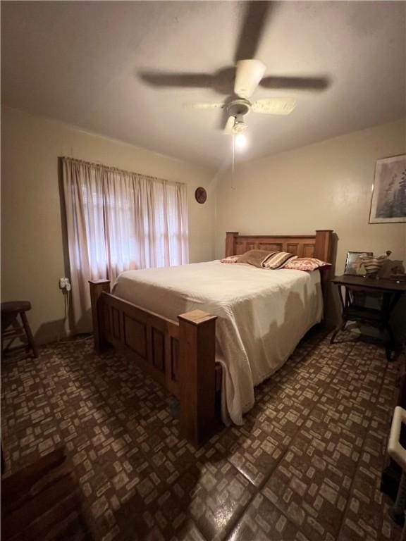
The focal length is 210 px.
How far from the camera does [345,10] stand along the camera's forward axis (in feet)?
3.79

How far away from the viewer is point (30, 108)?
6.89ft

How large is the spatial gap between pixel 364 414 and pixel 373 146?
9.22 feet

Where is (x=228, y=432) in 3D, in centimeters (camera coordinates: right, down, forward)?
(16, 103, 133)

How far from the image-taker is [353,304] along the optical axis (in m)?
2.56

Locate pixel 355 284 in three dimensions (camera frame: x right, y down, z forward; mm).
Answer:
(1609, 145, 2211)

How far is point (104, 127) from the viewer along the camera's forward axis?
2.45 meters

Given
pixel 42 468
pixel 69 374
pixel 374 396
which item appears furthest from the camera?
pixel 69 374

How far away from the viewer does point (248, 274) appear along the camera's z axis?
89.3 inches

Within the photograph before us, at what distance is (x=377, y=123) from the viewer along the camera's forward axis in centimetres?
238

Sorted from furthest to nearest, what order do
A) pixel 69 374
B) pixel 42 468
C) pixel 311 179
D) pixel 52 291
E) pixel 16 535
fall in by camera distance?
pixel 311 179 > pixel 52 291 > pixel 69 374 > pixel 42 468 > pixel 16 535

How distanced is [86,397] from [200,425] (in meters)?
0.98

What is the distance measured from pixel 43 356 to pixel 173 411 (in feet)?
5.38

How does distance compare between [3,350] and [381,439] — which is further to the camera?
[3,350]

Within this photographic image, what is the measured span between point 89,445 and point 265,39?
2730mm

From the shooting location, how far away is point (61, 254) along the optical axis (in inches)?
99.4

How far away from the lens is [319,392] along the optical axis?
167cm

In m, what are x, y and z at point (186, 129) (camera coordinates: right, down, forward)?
(-0.20, -1.70, 2.53)

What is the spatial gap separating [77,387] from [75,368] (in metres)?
0.32

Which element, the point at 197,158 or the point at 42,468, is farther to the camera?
the point at 197,158

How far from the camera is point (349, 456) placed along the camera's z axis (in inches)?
46.3

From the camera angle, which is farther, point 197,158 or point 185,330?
point 197,158

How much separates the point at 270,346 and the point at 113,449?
1252mm
